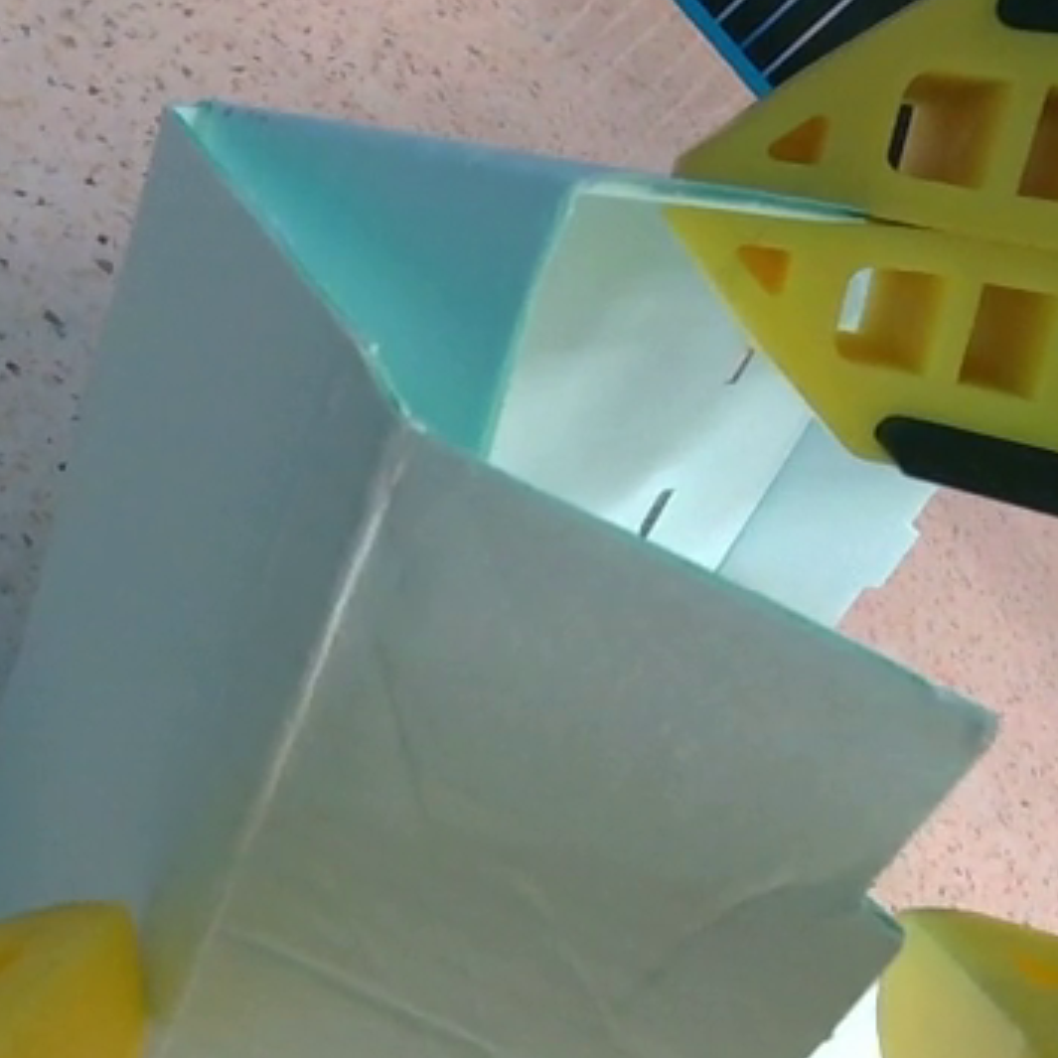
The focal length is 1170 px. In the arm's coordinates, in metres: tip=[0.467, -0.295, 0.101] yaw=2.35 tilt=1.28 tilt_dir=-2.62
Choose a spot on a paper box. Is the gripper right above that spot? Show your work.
Paper box: pixel (430, 692)
Where the gripper would land: (510, 967)
Error right in the picture ~ -0.023 m
Error up in the picture ~ 0.007 m
Picture right, in the arm's axes = (cos(yaw), sin(yaw)) = (cos(2.35), sin(2.35)) = (-0.703, 0.711)
Picture up, in the arm's axes = (-sin(yaw), cos(yaw)) = (-0.711, -0.703)
Move = error right * picture right + error up * picture up = -0.023 * (-0.703, 0.711) + 0.007 * (-0.711, -0.703) = (0.011, -0.021) m
Target = tip + move = (0.467, -0.295) + (0.011, -0.021) = (0.478, -0.316) m
Length of the move = sqrt(0.011**2 + (-0.021)**2) = 0.024 m
Lined up (within 0.02 m)? 0.024 >= 0.02, so no
